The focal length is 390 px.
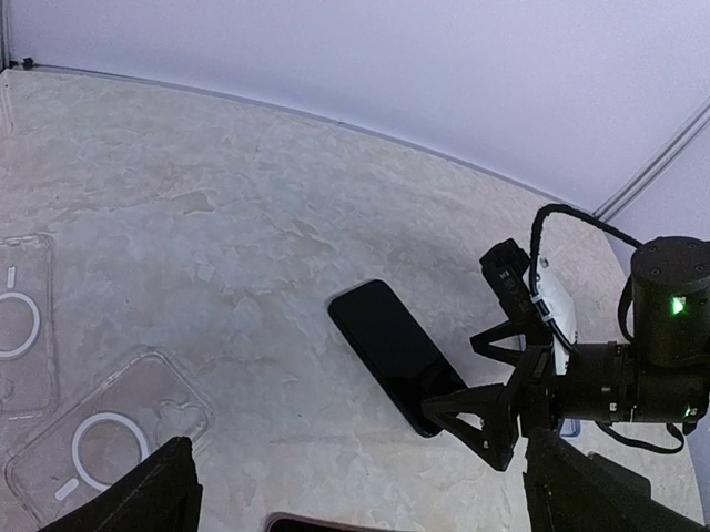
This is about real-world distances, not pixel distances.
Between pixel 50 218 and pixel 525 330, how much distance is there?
39.7cm

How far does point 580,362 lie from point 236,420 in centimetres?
24.1

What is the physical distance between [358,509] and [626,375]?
0.21 metres

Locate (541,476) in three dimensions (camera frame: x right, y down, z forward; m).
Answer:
(0.047, 0.053, 0.082)

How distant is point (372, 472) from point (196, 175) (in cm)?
31.7

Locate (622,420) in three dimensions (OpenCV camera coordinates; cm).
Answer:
(18.2, 10.6, 21.1)

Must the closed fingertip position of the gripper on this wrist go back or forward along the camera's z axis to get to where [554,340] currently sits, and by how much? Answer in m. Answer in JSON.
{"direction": "forward", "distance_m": 0.135}

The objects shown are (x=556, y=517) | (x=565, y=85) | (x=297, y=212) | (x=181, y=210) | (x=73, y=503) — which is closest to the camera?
(x=556, y=517)

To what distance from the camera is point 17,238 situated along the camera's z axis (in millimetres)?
245

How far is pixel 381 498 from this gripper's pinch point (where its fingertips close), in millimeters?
208

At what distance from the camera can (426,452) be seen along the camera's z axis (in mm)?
298

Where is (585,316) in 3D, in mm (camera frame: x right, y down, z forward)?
(340, 74, 512)

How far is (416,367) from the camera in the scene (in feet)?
1.11

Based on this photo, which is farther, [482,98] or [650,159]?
[650,159]

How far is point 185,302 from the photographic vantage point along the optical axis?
29.0cm

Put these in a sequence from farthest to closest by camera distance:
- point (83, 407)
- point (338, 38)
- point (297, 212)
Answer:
point (338, 38) > point (297, 212) > point (83, 407)

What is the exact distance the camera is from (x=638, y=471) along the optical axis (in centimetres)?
38.0

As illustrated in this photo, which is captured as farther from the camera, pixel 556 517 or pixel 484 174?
pixel 484 174

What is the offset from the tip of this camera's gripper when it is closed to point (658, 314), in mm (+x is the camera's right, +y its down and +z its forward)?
(165, -25, 76)

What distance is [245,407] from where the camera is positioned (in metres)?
0.26

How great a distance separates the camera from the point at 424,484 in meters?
0.28

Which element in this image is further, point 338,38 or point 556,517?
point 338,38

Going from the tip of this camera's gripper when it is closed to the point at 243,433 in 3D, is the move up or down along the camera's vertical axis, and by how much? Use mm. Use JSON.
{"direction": "down", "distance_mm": 67}

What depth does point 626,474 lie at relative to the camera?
14.12 inches

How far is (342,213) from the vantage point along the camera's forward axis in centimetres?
42.1

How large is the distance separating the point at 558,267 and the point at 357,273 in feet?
1.18

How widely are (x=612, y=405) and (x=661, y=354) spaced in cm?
5.2
